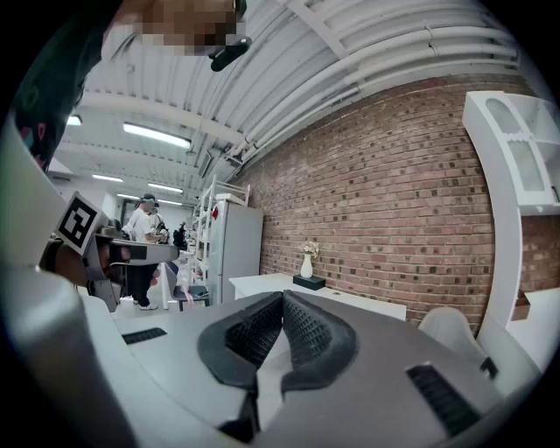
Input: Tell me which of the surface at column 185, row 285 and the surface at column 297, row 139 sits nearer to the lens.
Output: the surface at column 185, row 285
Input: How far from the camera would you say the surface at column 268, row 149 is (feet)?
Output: around 7.4 feet
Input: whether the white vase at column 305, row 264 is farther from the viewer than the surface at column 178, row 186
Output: no
